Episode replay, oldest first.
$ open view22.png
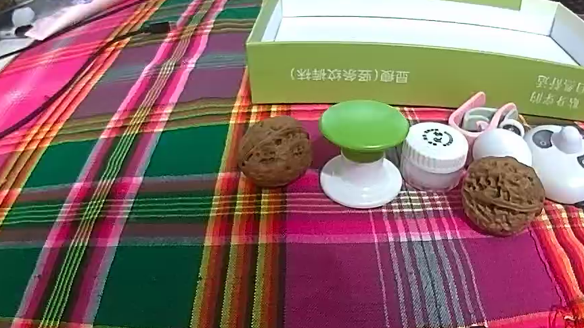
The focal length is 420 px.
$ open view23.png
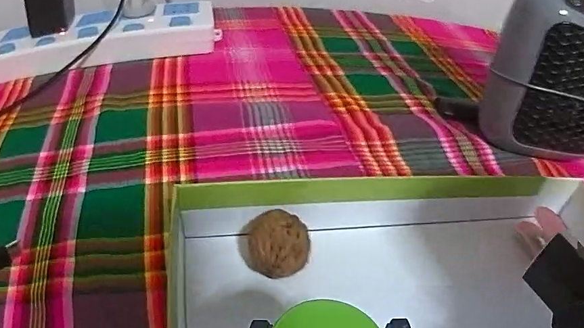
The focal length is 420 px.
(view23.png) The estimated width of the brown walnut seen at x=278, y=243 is 1.0 inches.
